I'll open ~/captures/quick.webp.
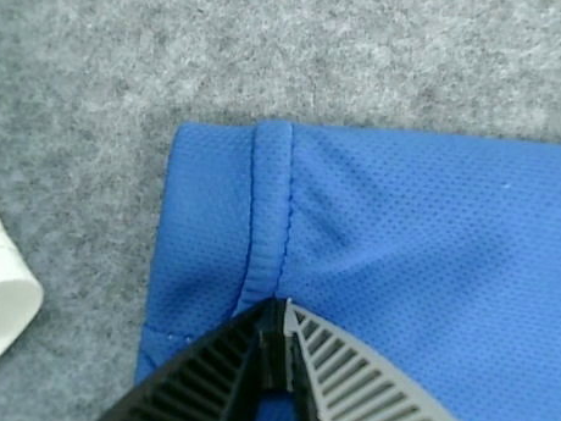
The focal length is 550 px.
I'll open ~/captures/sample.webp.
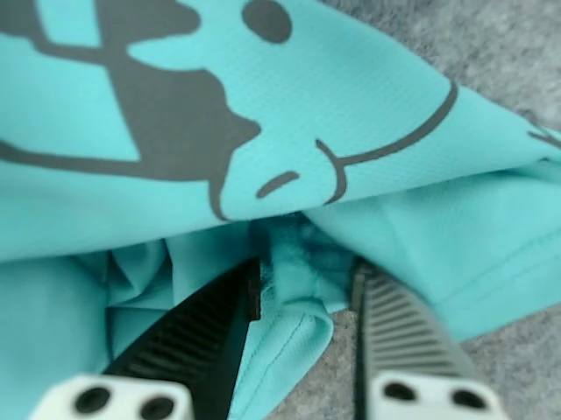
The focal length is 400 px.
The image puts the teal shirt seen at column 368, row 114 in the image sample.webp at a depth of 3 in.
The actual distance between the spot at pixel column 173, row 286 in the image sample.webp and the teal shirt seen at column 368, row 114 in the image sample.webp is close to 3 in.
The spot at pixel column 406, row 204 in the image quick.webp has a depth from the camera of 5 in.
